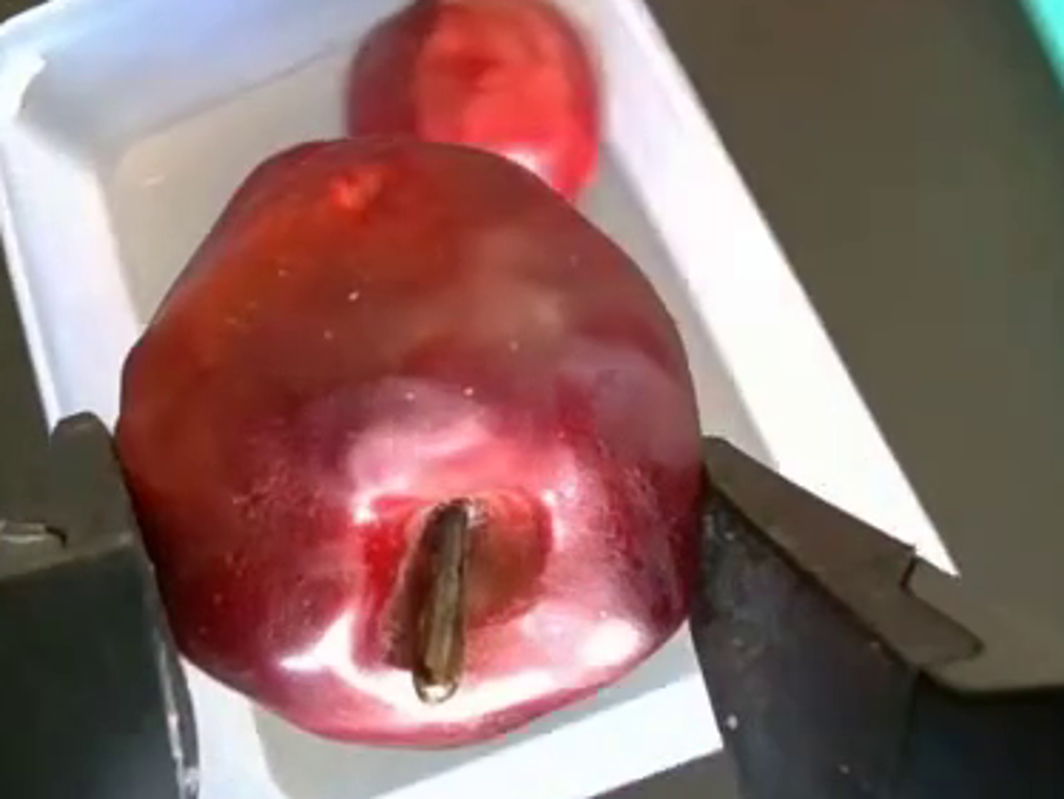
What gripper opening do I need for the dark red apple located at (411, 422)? 5.8cm
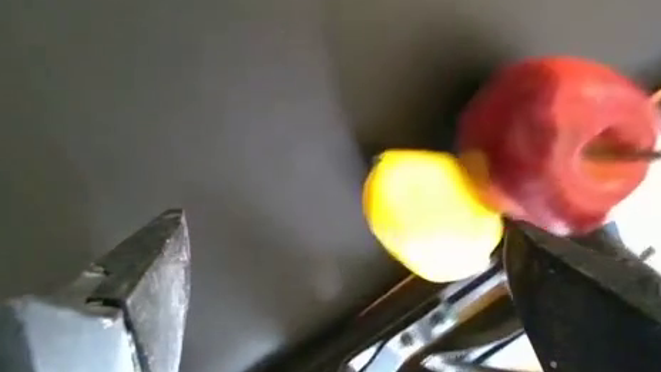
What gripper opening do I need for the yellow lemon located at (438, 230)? 4.6cm
